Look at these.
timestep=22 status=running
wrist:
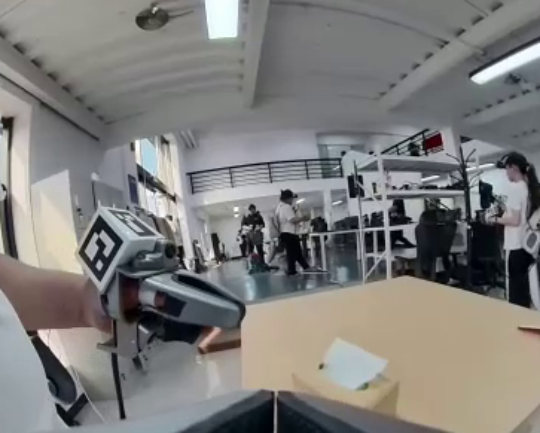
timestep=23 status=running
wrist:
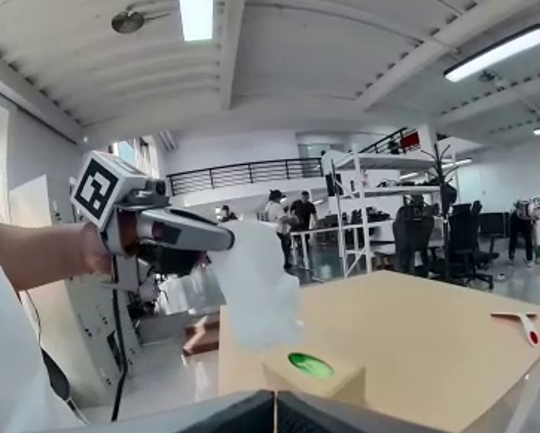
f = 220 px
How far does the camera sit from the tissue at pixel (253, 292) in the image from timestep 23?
24 centimetres.
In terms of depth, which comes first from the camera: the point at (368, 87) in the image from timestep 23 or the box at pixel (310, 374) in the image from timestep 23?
The box at pixel (310, 374) in the image from timestep 23.
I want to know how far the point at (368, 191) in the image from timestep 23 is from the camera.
265 centimetres.
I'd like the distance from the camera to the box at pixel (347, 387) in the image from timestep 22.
28 centimetres.
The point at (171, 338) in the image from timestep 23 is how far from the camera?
240 centimetres.
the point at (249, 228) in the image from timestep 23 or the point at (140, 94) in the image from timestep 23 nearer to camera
The point at (249, 228) in the image from timestep 23.
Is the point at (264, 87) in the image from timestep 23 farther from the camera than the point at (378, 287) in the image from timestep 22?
Yep.
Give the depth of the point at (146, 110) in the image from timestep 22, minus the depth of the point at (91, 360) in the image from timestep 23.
150 centimetres.
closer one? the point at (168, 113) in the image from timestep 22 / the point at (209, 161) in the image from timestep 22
The point at (168, 113) in the image from timestep 22.
